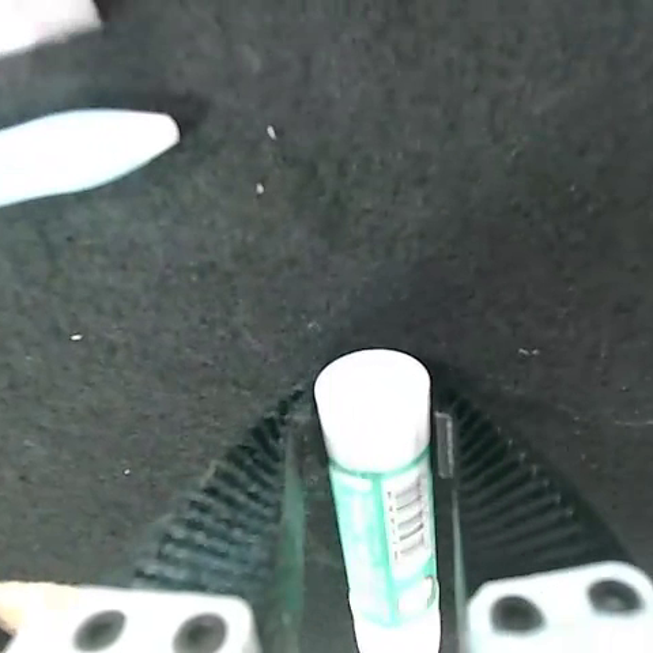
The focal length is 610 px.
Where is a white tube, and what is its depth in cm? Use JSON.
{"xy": [372, 393], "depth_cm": 11.8}
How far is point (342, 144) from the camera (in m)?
0.101
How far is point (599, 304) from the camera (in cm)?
11.5
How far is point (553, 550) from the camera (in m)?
0.089
